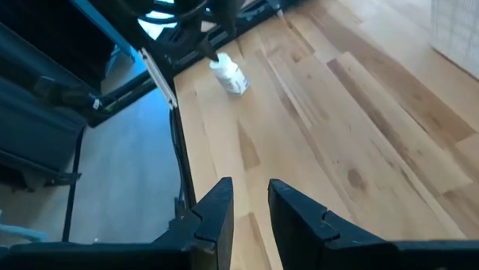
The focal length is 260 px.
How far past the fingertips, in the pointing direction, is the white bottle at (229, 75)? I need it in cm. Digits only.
41.0

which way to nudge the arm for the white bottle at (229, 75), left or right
left

